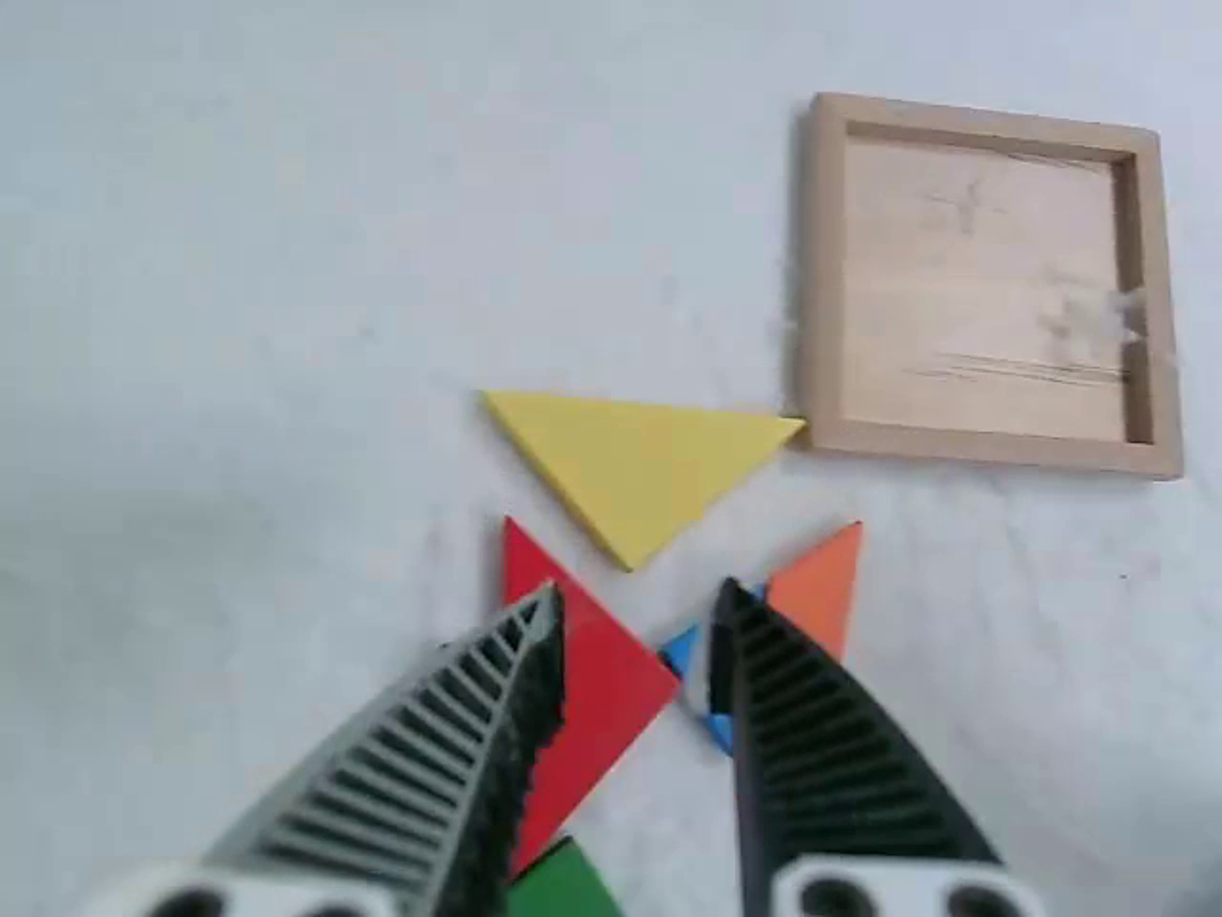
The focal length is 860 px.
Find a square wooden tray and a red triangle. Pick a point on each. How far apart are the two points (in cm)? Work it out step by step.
Square wooden tray: at (823, 270), depth ≈ 27.2 cm
Red triangle: at (590, 698), depth ≈ 23.1 cm
Gap in the image plane ≈ 14.3 cm
Depth gap = 27.2 - 23.1 = 4.1 cm
Distance = √(gap in the image plane² + depth gap²) = √(14.3² + 4.1²) = 14.9 cm
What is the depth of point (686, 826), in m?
0.234
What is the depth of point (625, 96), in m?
0.282
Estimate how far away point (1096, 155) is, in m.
0.292
